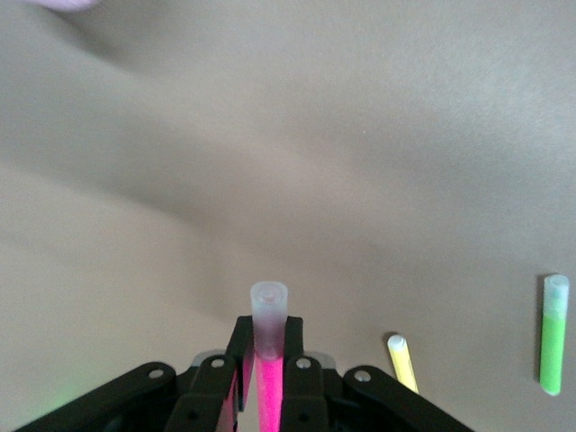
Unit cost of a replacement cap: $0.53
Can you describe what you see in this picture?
My black gripper is holding a bright pink tube-shaped object with a translucent end over a plain greyish surface, with a yellow one and a green one lying to the right.
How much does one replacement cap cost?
$0.53
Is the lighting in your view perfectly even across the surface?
No, there are soft shadows.
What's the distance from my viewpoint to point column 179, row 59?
210mm.
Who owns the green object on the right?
I can't tell who owns it from the photo.
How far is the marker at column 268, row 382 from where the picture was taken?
167mm.
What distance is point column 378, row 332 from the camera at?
307mm.
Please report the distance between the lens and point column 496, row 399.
342mm.
